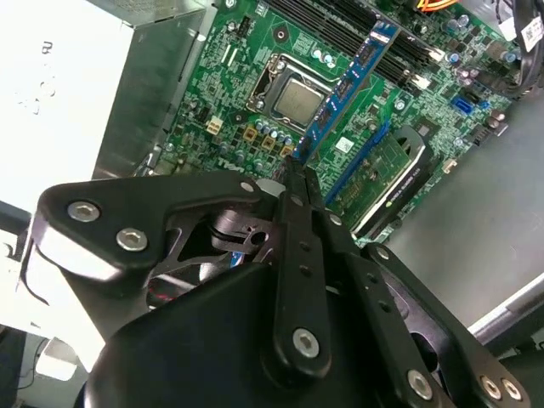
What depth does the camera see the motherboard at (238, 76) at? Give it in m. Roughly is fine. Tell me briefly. The range from the camera to the motherboard at (238, 76) is 0.28 m.
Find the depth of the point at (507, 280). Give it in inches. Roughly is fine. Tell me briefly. The distance between the lens and the point at (507, 280) is 8 in.
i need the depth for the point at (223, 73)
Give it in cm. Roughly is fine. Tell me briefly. Measured from the camera, the point at (223, 73) is 27 cm away.
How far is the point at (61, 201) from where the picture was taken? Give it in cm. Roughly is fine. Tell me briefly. The range from the camera to the point at (61, 201) is 7 cm.
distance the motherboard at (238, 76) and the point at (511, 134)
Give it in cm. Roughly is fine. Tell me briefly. The motherboard at (238, 76) and the point at (511, 134) sit about 23 cm from each other.
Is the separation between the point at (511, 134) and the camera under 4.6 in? no
